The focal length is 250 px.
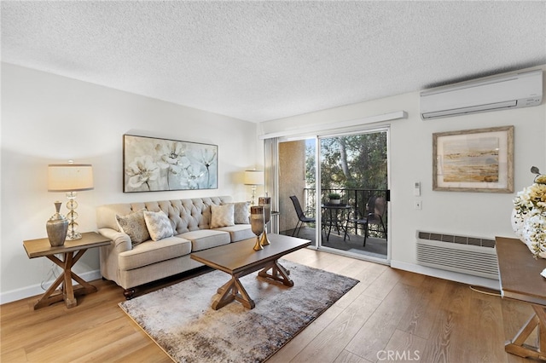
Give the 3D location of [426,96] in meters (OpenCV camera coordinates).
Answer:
(1.92, -1.06, 3.15)

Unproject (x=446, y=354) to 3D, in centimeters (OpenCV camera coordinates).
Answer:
(123, 123, 178)

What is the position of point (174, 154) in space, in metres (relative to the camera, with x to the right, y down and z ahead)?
(-1.53, -0.42, 3.93)

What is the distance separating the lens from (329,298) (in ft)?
8.52

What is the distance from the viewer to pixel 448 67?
2.69m

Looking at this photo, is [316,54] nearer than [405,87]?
Yes

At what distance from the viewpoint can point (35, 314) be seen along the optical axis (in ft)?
7.72

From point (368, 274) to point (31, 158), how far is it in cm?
417

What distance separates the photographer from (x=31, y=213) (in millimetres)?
2742

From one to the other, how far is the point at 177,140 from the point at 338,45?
2.79m

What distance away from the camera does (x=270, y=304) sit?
248 centimetres

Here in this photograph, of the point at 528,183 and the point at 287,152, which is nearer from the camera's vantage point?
the point at 528,183

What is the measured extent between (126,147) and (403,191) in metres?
3.85

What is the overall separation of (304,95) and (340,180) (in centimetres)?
159

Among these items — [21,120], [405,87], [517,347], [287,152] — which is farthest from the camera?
[287,152]

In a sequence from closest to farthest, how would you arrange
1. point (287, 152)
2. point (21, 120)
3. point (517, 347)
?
point (517, 347) < point (21, 120) < point (287, 152)

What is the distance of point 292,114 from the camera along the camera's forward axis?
4.68 m

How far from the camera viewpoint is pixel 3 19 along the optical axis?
6.07 ft

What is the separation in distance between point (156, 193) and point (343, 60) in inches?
121

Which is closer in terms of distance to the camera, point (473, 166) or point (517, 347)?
point (517, 347)

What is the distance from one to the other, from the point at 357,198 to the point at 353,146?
2.80ft

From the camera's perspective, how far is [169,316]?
226 cm

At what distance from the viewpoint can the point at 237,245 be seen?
2.85 metres
